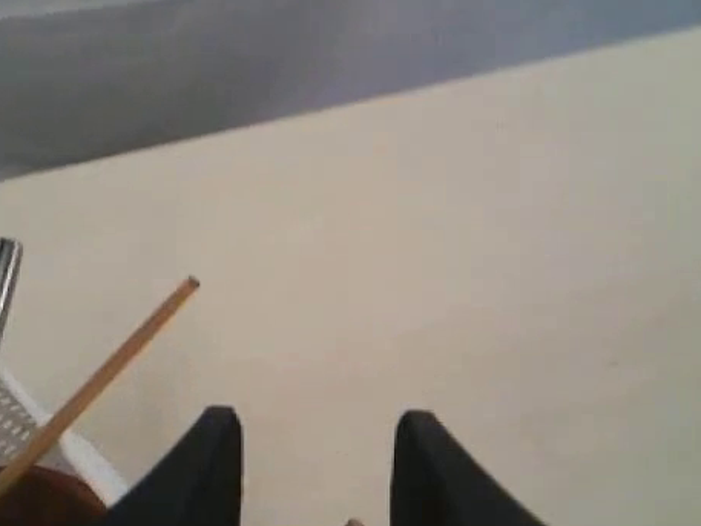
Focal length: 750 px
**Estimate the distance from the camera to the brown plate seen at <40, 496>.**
The camera is 27.5 cm from the brown plate seen at <40, 496>.

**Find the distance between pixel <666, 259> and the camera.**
About 36.2 cm.

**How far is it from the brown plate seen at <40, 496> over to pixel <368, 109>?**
They're about 26.2 cm apart.

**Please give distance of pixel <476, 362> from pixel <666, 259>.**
My estimate is 10.0 cm.

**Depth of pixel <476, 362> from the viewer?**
Looks like 34.9 cm.

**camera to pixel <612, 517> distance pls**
Maybe 31.2 cm.

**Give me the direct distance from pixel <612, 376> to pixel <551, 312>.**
Approximately 3.9 cm.

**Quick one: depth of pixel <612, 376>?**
It's about 33.9 cm away.

